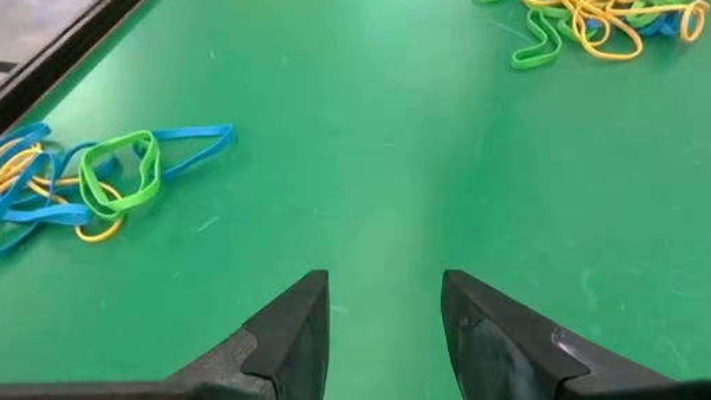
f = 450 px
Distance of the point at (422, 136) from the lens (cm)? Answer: about 29.1 cm
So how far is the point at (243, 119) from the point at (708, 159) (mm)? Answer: about 289 mm
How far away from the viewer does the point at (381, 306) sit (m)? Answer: about 0.221 m
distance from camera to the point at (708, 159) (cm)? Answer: about 25.8 cm
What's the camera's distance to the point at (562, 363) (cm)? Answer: about 6.2 cm
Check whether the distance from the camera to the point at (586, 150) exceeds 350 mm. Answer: no
